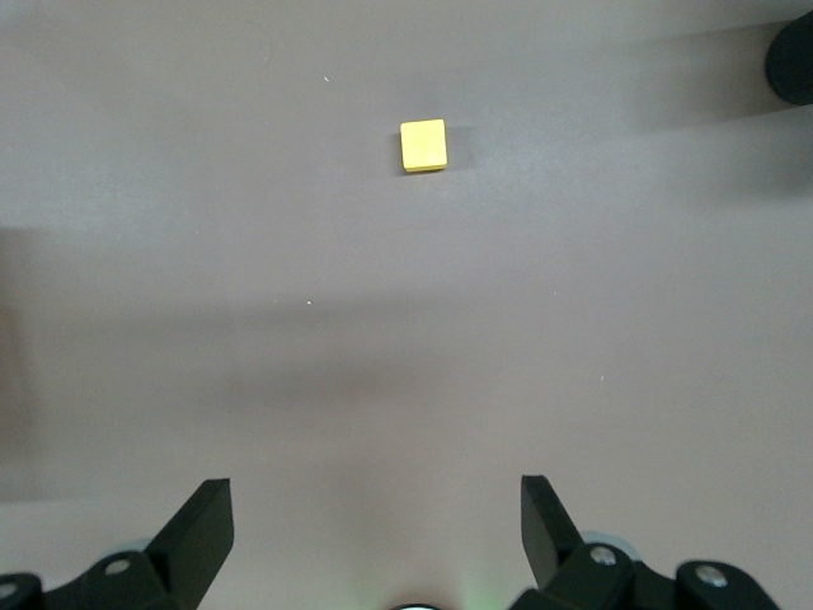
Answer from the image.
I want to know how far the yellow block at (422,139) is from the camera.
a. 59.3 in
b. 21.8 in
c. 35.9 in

b

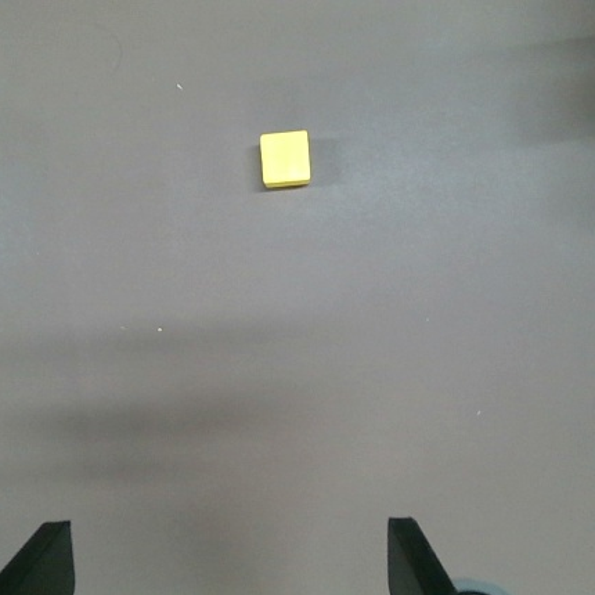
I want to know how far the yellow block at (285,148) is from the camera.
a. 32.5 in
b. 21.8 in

b

